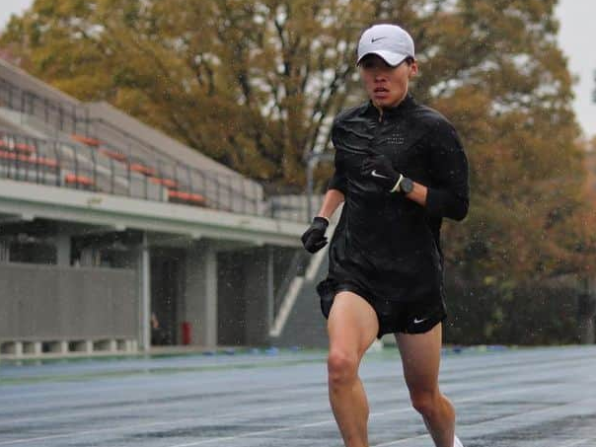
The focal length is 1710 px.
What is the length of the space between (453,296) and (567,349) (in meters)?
10.7

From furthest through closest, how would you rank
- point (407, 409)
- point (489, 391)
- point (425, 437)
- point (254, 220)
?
point (254, 220) → point (489, 391) → point (407, 409) → point (425, 437)

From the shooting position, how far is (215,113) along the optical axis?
61.3 metres

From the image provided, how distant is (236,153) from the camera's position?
6256 cm

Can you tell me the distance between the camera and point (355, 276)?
7.85 meters

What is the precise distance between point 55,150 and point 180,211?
4293 mm

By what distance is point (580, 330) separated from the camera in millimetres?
62267

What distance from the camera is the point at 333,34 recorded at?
58.7m

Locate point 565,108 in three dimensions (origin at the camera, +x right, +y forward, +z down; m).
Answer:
(9.81, 62.32, -4.23)

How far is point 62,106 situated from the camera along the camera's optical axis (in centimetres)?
5220

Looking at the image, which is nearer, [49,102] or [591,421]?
[591,421]

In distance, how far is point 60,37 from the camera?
62733mm

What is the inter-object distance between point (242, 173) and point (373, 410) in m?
43.6

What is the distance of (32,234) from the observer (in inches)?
1745

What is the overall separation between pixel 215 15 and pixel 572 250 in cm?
1577

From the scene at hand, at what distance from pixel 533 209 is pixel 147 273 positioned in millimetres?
18295

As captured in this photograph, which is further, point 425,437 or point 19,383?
point 19,383

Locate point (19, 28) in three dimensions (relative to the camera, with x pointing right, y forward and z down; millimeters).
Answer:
(-10827, 67223, -7601)

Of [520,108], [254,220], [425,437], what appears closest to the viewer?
[425,437]

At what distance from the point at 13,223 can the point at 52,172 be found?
5.54ft

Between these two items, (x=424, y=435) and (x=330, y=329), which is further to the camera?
(x=424, y=435)

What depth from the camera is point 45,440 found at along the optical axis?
1527cm

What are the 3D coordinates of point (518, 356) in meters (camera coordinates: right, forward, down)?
(5.62, 43.48, 3.40)
